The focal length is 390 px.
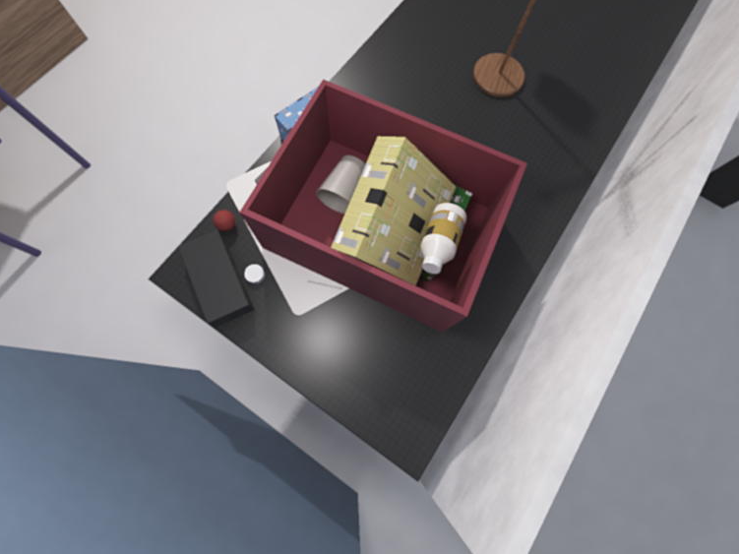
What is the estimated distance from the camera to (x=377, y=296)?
73.8 cm

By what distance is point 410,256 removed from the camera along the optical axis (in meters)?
0.684

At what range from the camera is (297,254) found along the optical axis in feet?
2.343

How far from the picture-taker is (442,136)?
2.288 ft

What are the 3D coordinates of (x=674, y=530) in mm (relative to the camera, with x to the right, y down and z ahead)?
(965, 803, 1255)

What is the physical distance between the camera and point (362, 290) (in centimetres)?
74.7

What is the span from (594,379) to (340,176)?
0.539 metres

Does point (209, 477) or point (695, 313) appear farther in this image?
point (695, 313)

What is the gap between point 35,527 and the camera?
1.105ft

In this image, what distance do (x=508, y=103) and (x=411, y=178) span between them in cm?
46.4

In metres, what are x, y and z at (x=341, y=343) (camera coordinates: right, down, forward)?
(-0.054, 0.127, 0.750)

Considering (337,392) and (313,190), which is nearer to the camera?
(337,392)

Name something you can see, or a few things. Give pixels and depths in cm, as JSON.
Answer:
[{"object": "cup", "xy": [341, 184], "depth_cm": 75.1}, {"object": "box", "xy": [393, 209], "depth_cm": 62.0}, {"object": "cap", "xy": [254, 274], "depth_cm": 76.6}]

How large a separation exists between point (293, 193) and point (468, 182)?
358 millimetres

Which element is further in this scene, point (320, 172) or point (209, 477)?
point (320, 172)

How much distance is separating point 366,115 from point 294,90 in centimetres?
109.5

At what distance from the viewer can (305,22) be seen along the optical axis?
1.766m

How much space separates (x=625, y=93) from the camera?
0.943 m
